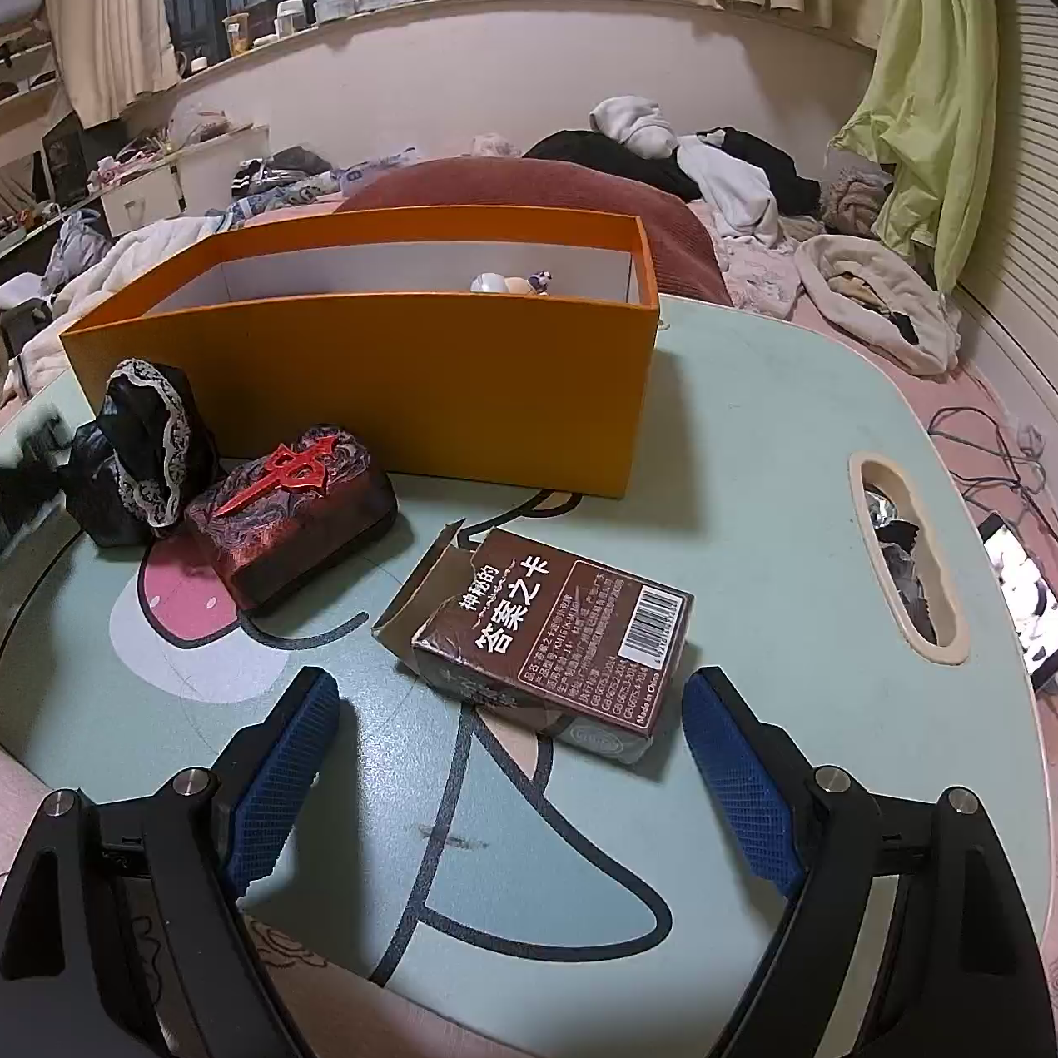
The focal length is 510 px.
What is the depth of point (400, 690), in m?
0.125
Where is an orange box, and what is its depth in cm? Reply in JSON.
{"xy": [350, 319], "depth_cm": 12.9}
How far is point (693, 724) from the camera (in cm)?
10.6
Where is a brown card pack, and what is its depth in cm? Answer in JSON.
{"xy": [563, 643], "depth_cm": 10.8}
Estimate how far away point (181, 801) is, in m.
0.062
